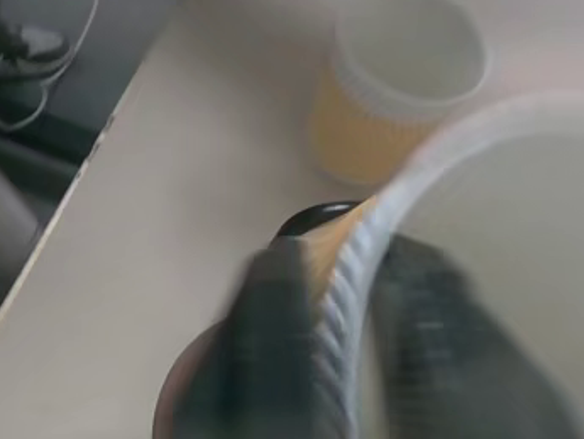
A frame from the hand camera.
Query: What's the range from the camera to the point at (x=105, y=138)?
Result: 32.3 centimetres
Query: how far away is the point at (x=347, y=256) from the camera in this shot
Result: 8.1 centimetres
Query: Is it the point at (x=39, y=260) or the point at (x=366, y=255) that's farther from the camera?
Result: the point at (x=39, y=260)
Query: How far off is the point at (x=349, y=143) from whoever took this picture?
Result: 30.8 centimetres
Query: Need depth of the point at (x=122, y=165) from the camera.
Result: 31.9 centimetres
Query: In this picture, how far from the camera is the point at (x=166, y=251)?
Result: 30.5 centimetres
